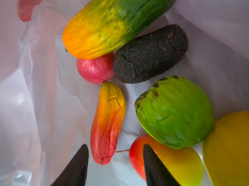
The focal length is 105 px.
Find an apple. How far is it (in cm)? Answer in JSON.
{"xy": [96, 69], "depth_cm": 14.8}
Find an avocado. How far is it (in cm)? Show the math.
Location: (150, 55)
Edge pixels: (142, 35), (159, 74)
Span in the image = sqrt((159 - 142)^2 + (74 - 35)^2) = 43 px
True span: about 4.6 cm
Depth = focal length * true span / span in the image = 105 * 4.6 / 43 = 11.2 cm
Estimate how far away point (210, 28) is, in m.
0.12
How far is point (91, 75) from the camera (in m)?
0.15
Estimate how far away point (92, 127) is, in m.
0.15
